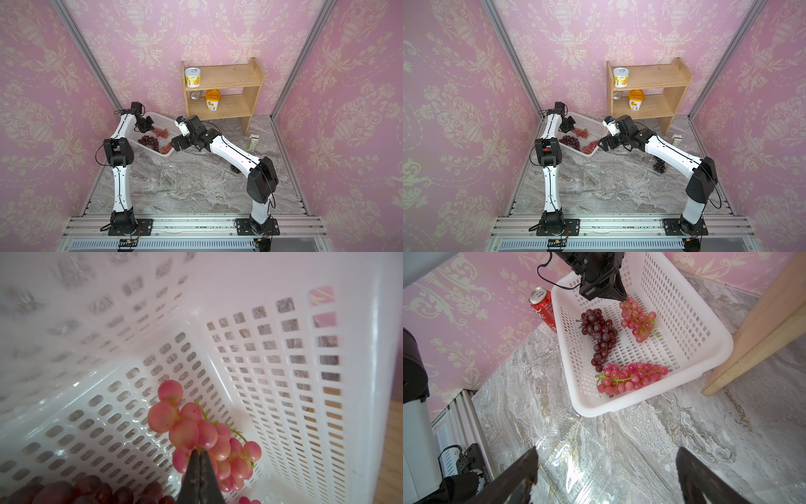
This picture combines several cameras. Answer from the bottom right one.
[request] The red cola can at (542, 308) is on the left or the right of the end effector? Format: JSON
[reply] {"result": "left"}
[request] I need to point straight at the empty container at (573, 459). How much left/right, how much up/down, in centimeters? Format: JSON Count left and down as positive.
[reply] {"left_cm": 7.1, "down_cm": 20.9}
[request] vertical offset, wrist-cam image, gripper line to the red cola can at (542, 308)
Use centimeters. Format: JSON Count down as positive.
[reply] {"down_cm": -6.9}
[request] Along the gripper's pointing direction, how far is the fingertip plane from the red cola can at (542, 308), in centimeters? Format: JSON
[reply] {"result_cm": 33.4}
